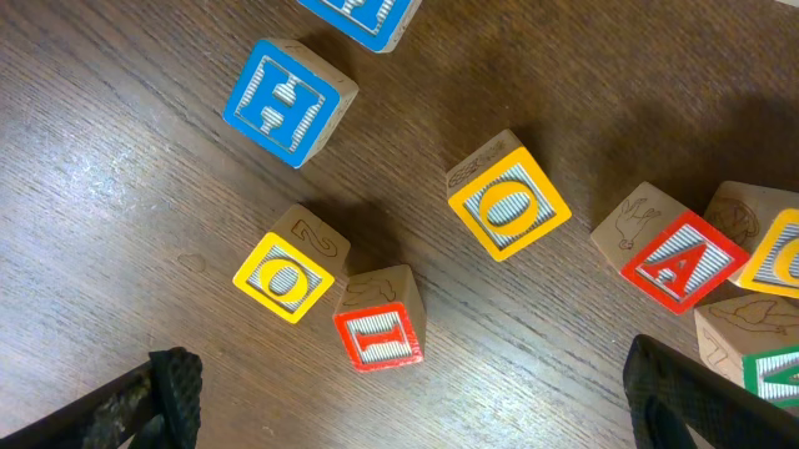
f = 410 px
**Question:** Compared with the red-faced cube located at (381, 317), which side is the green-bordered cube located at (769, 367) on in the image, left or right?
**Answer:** right

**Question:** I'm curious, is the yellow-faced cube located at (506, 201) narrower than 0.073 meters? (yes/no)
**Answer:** yes

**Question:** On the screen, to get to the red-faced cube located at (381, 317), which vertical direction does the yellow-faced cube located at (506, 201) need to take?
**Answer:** down

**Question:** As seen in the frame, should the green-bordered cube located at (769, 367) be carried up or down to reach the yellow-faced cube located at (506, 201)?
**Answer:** up

